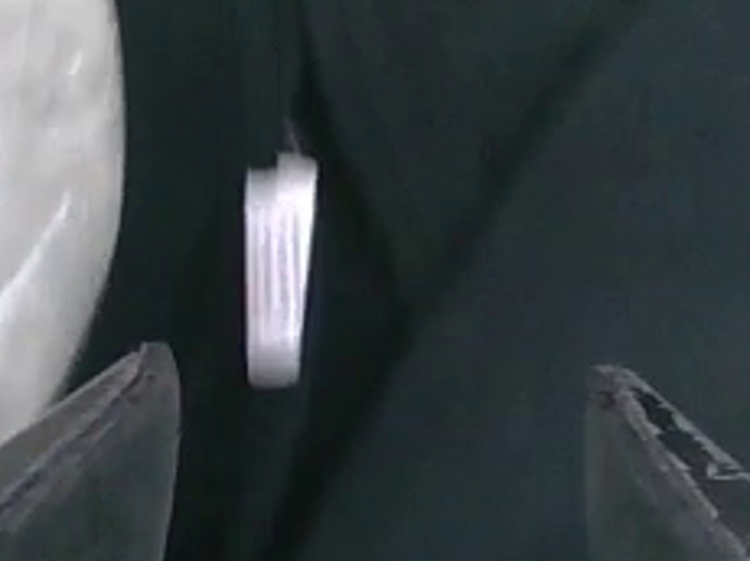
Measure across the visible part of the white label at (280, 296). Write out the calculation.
Physical size ≈ 4.2 cm
Opposite edges: (280, 161), (280, 386)
Size in pixels = 386 − 161 = 225 px
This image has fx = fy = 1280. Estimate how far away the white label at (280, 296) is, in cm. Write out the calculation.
Distance from the camera = focal length × physical size ÷ size in pixels = 1280 × 4.2 ÷ 225 = 23.9 cm
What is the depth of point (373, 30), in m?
0.242
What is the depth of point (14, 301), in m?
0.225
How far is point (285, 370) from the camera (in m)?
0.241
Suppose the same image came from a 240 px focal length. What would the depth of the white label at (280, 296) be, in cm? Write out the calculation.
Distance from the camera = focal length × physical size ÷ size in pixels = 240 × 4.2 ÷ 225 = 4.5 cm
